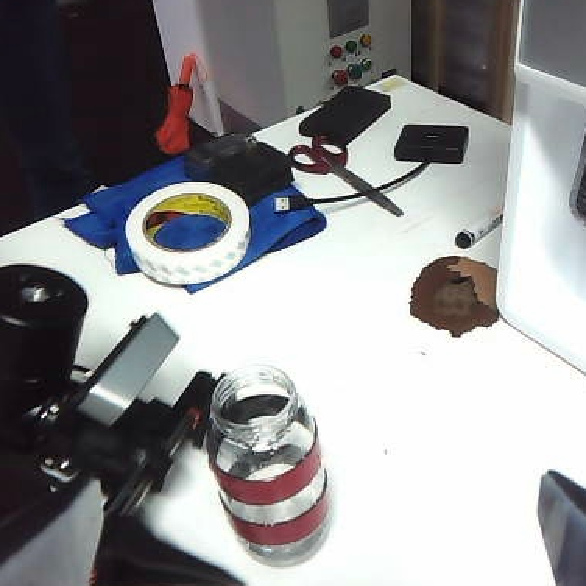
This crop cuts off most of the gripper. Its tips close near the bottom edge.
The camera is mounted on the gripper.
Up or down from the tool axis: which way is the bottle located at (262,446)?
down
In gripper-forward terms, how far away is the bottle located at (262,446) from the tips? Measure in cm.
21.8 cm
